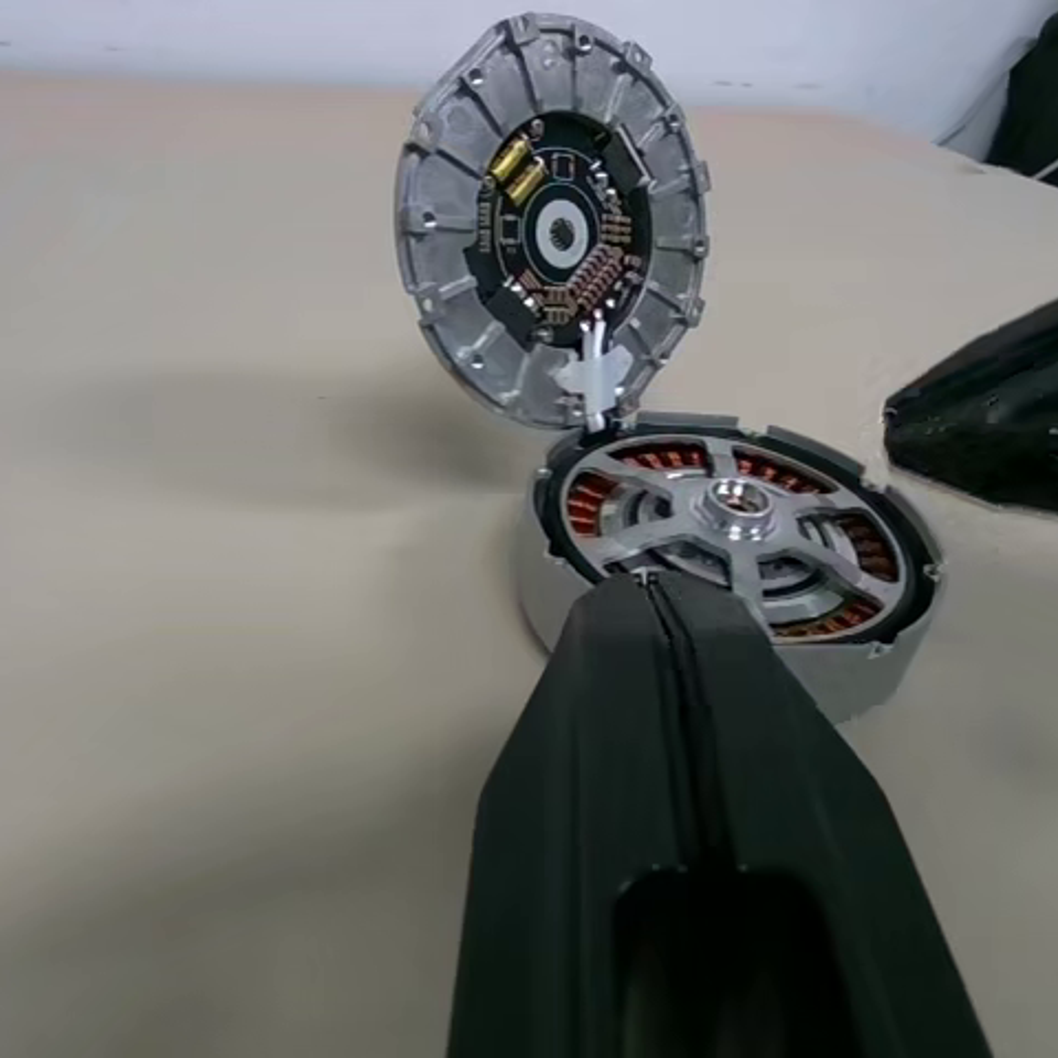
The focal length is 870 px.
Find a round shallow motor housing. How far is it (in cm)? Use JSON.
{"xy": [768, 516], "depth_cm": 18.5}
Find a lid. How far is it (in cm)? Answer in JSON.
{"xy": [554, 177], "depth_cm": 19.5}
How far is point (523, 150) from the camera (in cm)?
18.8
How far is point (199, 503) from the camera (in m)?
0.21
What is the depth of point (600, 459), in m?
0.20
